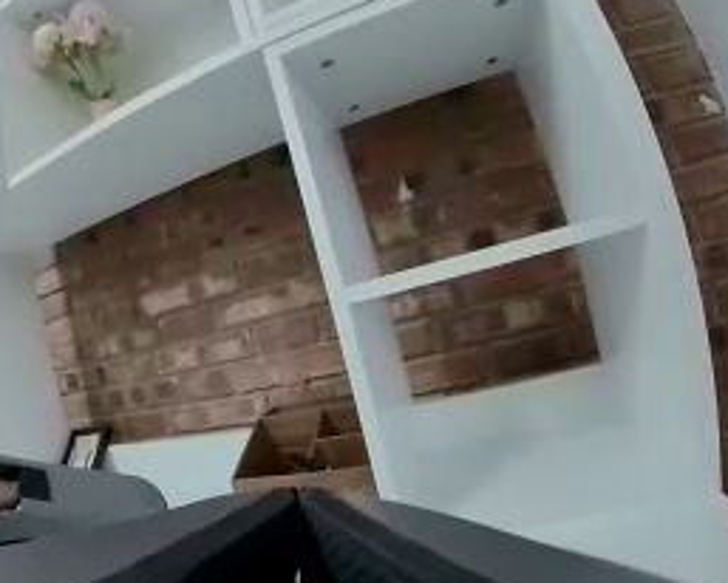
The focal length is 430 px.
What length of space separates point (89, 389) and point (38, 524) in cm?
83.6

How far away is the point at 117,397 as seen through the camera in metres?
0.802

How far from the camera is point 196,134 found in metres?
0.512

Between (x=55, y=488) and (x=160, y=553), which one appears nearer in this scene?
(x=160, y=553)

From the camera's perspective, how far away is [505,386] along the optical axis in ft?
1.861

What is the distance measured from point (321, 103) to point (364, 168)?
0.191 m

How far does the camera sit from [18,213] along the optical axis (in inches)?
21.21

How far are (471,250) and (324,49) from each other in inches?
14.75

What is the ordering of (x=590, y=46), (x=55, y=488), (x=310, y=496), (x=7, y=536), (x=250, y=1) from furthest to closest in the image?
(x=250, y=1) → (x=590, y=46) → (x=55, y=488) → (x=7, y=536) → (x=310, y=496)

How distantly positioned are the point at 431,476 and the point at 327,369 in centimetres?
26.5

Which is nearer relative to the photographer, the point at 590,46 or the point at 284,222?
the point at 590,46

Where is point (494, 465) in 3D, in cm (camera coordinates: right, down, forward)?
(15.9, 20.7, 49.3)

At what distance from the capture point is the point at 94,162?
19.00 inches

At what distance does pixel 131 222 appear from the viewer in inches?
30.38

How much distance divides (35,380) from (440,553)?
3.020ft

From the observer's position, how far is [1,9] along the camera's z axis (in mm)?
453

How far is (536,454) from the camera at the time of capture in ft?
1.616

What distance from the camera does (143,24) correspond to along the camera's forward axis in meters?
0.631

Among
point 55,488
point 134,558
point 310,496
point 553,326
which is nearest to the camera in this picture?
point 134,558

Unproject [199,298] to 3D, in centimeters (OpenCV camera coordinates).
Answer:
(-30.1, 1.4, 74.7)

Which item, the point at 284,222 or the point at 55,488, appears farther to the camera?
the point at 284,222

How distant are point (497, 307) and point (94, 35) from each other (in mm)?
764

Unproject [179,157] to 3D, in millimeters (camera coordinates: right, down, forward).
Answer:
(-263, -196, 562)
